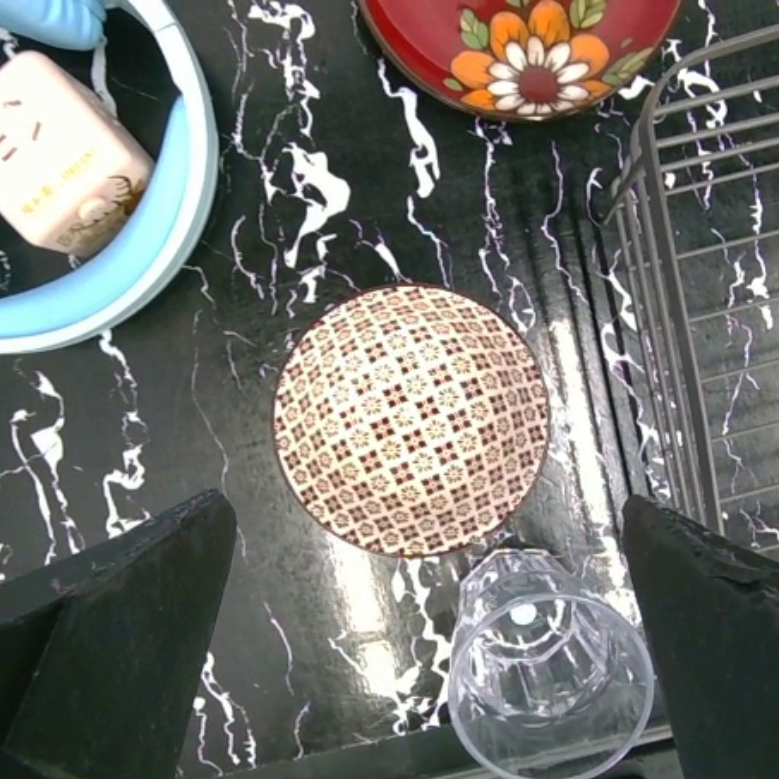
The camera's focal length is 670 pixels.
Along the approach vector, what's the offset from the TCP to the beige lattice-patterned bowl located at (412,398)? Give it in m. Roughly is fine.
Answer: 0.09
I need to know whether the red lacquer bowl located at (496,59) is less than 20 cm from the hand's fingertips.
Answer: No.
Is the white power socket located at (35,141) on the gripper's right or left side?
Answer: left
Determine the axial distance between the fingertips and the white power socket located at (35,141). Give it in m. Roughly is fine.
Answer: 0.17
